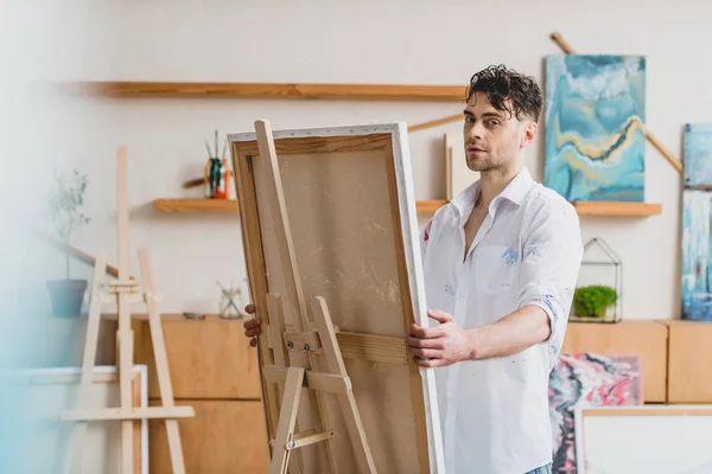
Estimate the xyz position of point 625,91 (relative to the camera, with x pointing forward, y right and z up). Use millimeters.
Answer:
(3875, 1172, 631)

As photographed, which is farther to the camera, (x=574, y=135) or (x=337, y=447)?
(x=574, y=135)

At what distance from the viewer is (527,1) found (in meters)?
3.92

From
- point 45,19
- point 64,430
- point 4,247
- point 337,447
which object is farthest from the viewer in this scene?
point 64,430

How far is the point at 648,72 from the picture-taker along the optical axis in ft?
12.9

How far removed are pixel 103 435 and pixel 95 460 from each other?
100mm

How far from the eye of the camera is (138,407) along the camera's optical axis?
355 centimetres

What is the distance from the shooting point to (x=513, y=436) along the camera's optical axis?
2.00m

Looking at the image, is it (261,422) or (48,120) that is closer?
(48,120)

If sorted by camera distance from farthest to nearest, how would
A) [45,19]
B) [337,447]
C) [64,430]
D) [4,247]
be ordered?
[64,430] → [45,19] → [4,247] → [337,447]

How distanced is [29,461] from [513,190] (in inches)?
73.8

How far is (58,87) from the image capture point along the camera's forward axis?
3.02 m

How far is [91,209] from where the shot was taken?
379 centimetres

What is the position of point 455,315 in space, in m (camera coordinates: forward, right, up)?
(2.09, 0.23, -0.18)

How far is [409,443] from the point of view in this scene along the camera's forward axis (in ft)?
5.83

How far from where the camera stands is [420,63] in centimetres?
392

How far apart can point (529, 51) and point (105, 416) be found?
7.69 ft

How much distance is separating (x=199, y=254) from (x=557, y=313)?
2386 mm

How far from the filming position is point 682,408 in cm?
354

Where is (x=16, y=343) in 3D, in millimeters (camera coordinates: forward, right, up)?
(2734, -1042, -325)

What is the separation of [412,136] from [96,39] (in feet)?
4.55

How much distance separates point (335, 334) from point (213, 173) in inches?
83.2

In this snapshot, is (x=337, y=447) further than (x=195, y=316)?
No
